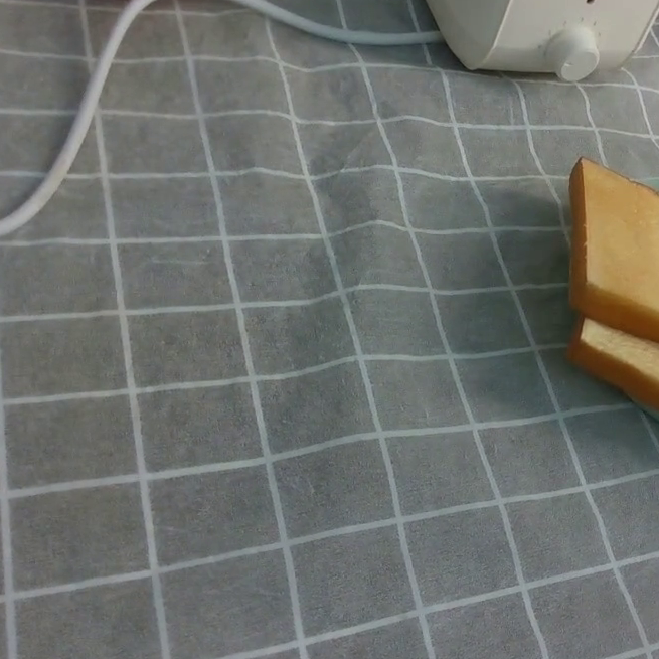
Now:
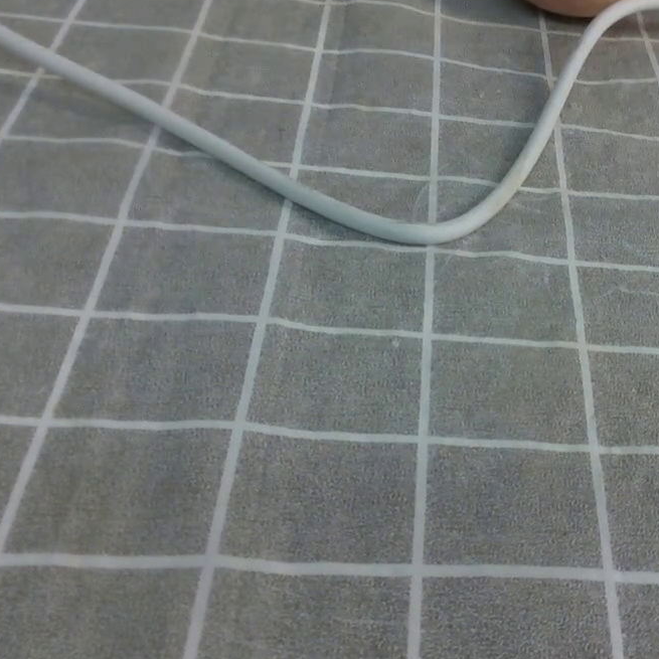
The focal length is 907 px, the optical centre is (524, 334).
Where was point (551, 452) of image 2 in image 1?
[99, 398]
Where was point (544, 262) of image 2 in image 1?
[89, 243]
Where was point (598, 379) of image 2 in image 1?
[134, 337]
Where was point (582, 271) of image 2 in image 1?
[121, 248]
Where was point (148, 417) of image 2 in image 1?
out of view
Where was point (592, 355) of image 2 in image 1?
[130, 319]
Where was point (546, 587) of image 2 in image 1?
[98, 491]
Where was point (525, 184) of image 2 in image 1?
[70, 172]
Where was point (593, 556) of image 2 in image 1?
[131, 466]
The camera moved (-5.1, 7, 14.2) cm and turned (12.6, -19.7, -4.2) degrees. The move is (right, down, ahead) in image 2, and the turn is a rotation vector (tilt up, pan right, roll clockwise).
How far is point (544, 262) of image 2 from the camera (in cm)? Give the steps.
Match in image 1: (89, 243)
Lens distortion: small
Without the rotation = (89, 243) rotated by (-12.6, 19.7, 4.2) degrees = (431, 426)
Parallax in y = 426 - 262 = 164 px
Pixels from centre = 426 - 334 = 92 px
Depth = (focal length · move down - pixels from centre · move ahead) / parallax = (907 · 7 - 92 · 14.2) / 164 = (6349 - 1306.4) / 164 = 5042.6 / 164 = 30.7 cm
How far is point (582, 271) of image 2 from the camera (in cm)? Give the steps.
Match in image 1: (121, 248)
Lens distortion: small
Without the rotation = (121, 248) rotated by (-12.6, 19.7, 4.2) degrees = (457, 433)
Parallax in y = 433 - 271 = 162 px
Pixels from centre = 433 - 334 = 99 px
Depth = (focal length · move down - pixels from centre · move ahead) / parallax = (907 · 7 - 99 · 14.2) / 162 = (6349 - 1405.8) / 162 = 4943.2 / 162 = 30.5 cm
